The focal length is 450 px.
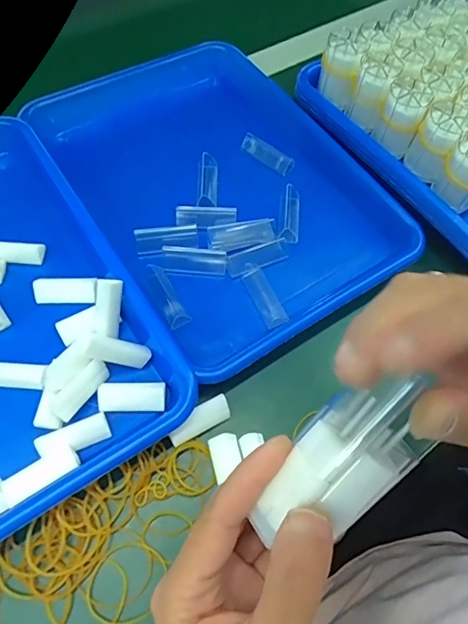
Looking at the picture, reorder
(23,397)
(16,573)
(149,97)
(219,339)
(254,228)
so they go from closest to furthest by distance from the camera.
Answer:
1. (16,573)
2. (23,397)
3. (219,339)
4. (254,228)
5. (149,97)

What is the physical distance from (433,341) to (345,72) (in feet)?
1.243

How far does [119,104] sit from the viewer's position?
0.472 meters

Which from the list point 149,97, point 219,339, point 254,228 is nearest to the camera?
point 219,339

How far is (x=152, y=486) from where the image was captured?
0.983 feet

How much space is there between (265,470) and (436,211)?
30.1cm

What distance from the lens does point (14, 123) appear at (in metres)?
0.409

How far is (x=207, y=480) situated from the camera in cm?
30.9

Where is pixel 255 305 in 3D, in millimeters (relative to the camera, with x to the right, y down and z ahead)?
(18, -5, 371)

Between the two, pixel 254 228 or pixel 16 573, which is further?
pixel 254 228

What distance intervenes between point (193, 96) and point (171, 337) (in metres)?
0.305

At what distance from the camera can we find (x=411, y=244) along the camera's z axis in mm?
384

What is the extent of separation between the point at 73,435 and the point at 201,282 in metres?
0.155

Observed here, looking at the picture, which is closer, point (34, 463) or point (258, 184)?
point (34, 463)

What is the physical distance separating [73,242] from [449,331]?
319mm

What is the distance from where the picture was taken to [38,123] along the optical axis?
1.399 ft

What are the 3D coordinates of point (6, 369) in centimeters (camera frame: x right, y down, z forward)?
(-16.1, 4.1, 31.9)

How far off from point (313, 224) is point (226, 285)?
0.106 meters

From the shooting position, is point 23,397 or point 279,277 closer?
point 23,397

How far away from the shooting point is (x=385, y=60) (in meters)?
0.414

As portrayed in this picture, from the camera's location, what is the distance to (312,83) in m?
0.459

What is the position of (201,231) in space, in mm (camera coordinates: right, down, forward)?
(-28, -71, 394)

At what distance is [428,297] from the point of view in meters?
0.162
